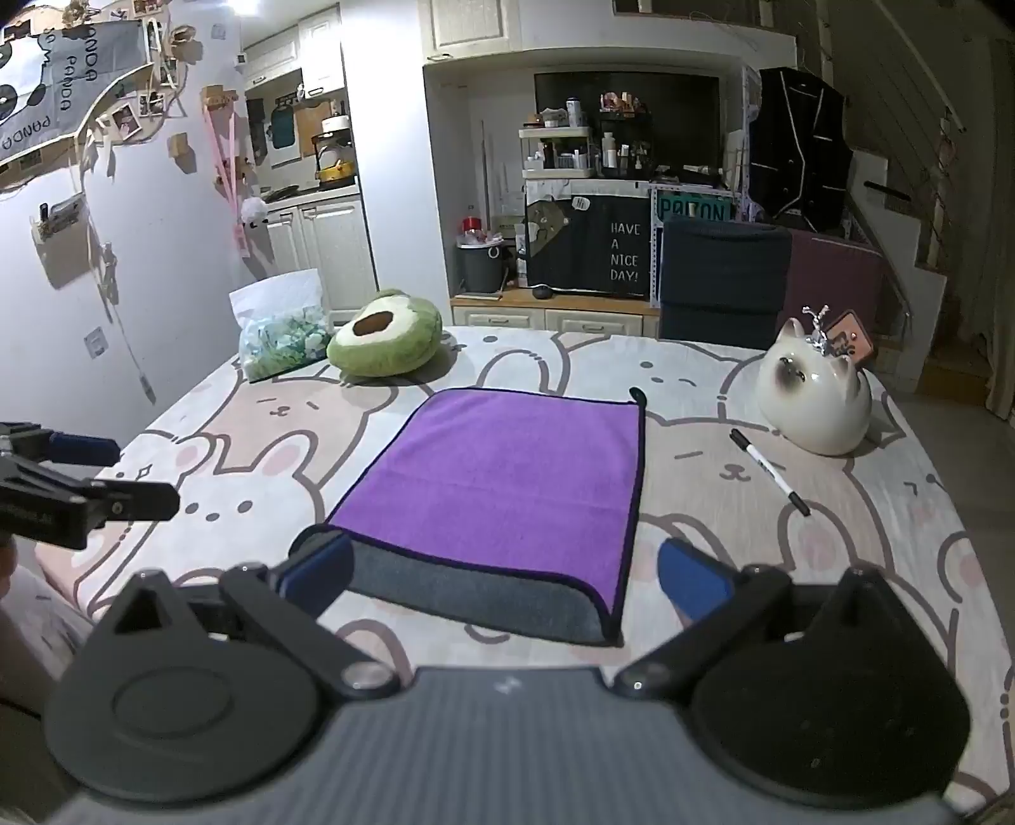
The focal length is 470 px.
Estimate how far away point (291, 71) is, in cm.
189.7
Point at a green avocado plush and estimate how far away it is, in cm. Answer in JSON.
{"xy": [392, 336], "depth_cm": 65.3}
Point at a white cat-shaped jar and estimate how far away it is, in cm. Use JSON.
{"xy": [816, 396], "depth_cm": 46.0}
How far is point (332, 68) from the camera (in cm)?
181.8
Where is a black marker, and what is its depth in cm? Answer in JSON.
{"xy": [738, 436], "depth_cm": 52.0}
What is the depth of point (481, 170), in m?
2.404
